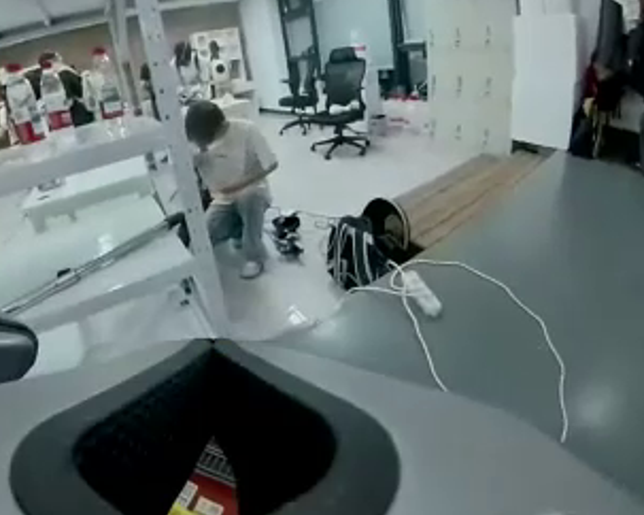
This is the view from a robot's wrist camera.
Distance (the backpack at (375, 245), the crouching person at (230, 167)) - 0.82 m
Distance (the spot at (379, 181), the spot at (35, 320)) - 2.61 m
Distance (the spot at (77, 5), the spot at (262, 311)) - 1.53 m
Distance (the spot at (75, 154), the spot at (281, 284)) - 1.35 m
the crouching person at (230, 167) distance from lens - 1.58 m
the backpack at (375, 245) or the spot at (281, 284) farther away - the spot at (281, 284)
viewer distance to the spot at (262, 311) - 1.62 m
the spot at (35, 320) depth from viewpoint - 0.61 m
